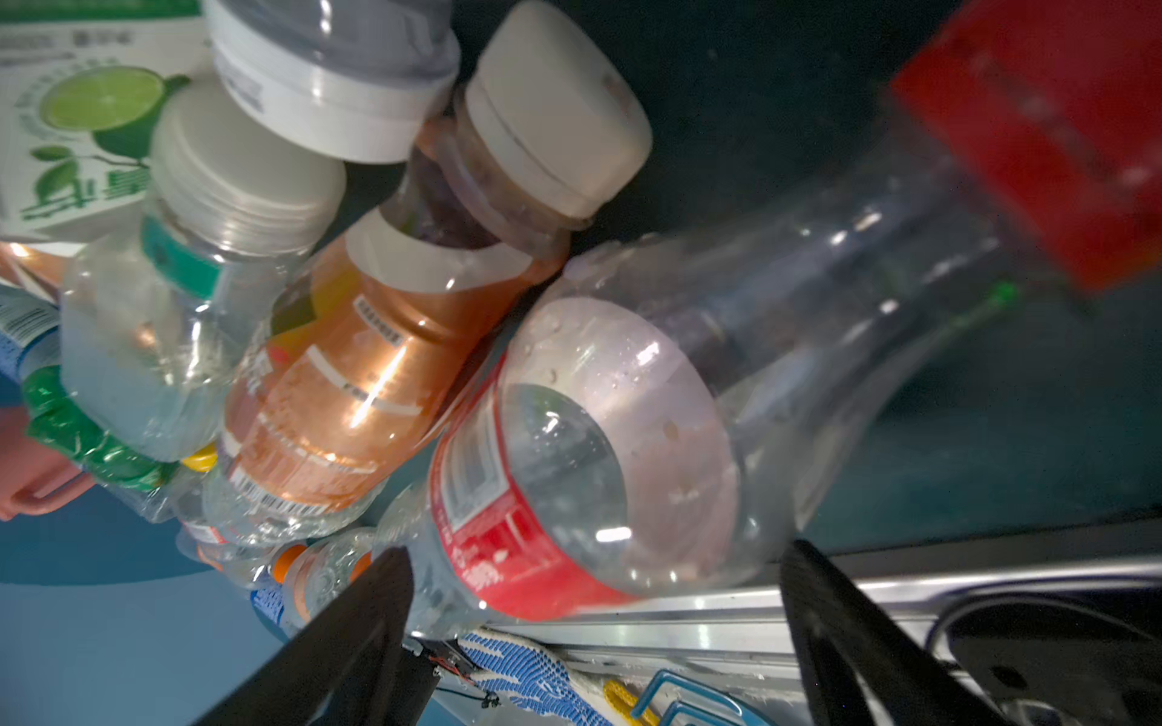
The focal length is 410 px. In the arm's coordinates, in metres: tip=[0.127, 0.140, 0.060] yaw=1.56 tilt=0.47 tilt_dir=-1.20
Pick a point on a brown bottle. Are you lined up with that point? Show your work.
Brown bottle: at (352, 389)
Where the gripper would land: (578, 569)
Offset right in the picture ≈ -0.052 m
Offset up in the picture ≈ 0.035 m
Picture right, in the arm's axes = (cos(yaw), sin(yaw)) = (cos(1.56), sin(1.56)) = (0.011, 1.000)
Picture up, in the arm's axes = (-sin(yaw), cos(yaw)) = (-1.000, 0.011)
Move = offset right × picture right + offset up × picture up = -0.052 × (0.011, 1.000) + 0.035 × (-1.000, 0.011) = (-0.036, -0.052) m
Target = tip + move = (0.127, 0.140) + (-0.036, -0.052) = (0.091, 0.088) m
Distance to move = √((-0.036)² + (-0.052)²) = 0.063 m
Lined up (within 0.02 m)? 0.063 ≥ 0.02, so no
